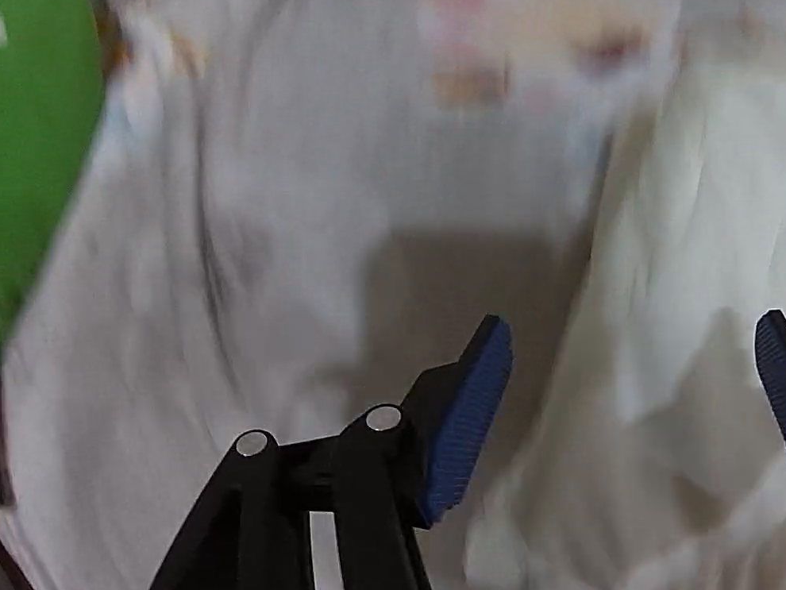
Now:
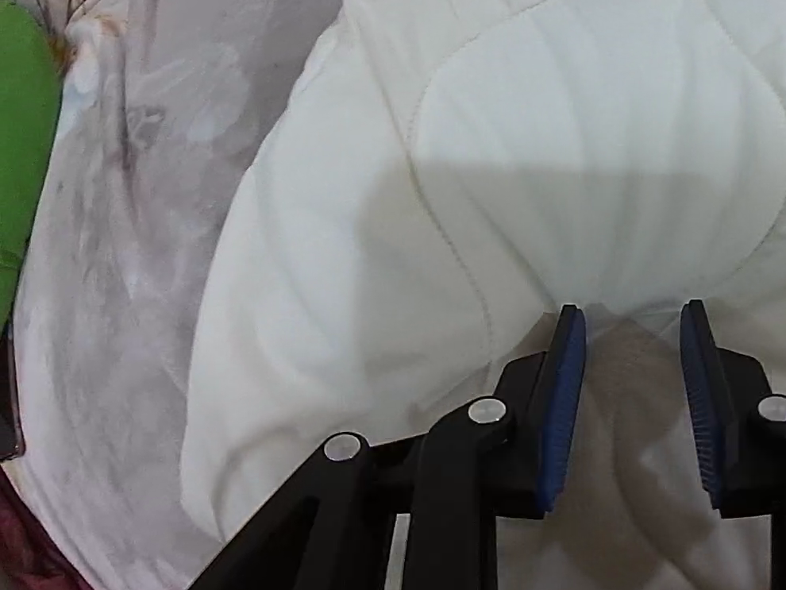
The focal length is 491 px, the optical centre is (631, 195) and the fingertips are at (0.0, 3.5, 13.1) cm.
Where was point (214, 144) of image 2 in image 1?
[365, 342]
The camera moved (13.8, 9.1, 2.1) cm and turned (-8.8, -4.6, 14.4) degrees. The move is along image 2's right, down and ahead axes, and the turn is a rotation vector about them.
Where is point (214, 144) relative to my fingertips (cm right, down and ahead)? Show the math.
In image 1: (365, 342)
Lens distortion: too large to triangulate
Estimated depth ≈ 19.3 cm
Right of the camera ≈ -22.6 cm
Down from the camera ≈ -2.7 cm
Offset = (right, down, depth) − fingertips = (-22.6, -2.7, 19.3) − (0.0, 3.5, 13.1) = (-22.6, -6.2, 6.2) cm
Is that point where the fingertips would close? no
